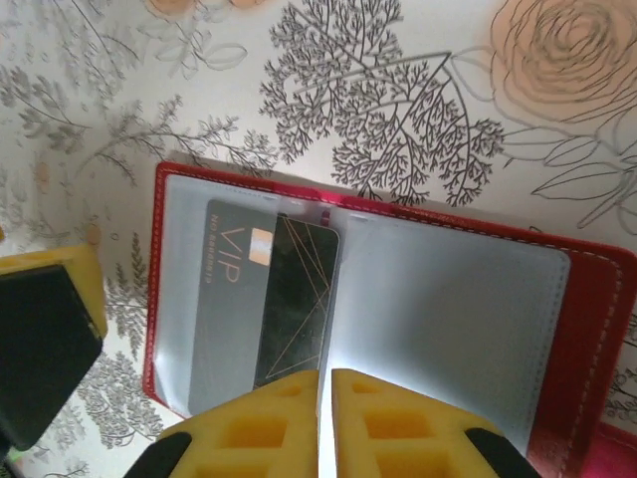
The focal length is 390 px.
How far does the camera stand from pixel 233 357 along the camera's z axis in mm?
149

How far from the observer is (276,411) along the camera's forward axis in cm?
7.1

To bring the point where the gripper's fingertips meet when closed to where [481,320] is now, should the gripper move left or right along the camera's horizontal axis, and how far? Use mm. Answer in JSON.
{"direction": "right", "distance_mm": 41}

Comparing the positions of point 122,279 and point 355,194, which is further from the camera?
point 122,279

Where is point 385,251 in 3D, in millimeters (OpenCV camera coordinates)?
(19, 4, 114)

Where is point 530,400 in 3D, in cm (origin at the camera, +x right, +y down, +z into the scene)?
(5.3, 4.1, 9.7)

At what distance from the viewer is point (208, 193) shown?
0.150 meters

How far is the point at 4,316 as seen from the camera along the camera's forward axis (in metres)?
0.111

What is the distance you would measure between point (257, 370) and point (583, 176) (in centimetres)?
11.8

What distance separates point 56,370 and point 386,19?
0.151 m

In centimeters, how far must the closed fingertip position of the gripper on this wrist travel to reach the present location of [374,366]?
2.9

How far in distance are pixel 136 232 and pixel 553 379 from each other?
0.168 metres

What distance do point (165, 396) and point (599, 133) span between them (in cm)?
18.6

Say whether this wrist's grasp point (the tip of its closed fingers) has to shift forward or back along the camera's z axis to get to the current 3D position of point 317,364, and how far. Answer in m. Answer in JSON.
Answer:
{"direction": "forward", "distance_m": 0.036}

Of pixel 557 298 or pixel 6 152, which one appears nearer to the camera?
pixel 557 298

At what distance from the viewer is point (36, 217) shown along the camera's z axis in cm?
22.7

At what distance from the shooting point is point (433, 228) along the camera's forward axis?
0.350 ft

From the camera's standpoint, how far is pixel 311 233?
0.416 feet

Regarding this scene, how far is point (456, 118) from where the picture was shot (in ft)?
0.335

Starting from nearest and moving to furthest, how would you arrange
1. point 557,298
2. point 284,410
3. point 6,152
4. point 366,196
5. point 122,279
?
point 284,410 < point 557,298 < point 366,196 < point 122,279 < point 6,152

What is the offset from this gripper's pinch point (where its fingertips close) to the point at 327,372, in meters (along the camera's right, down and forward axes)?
(0.001, 0.008, 0.034)

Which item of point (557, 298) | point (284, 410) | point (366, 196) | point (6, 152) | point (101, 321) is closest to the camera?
point (284, 410)

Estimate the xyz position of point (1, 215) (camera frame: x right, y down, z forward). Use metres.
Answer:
(-0.209, -0.015, 0.251)

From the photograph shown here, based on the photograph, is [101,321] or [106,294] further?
[106,294]

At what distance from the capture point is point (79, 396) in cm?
21.8

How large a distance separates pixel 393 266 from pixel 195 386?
10.4 cm

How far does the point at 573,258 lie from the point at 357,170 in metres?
0.061
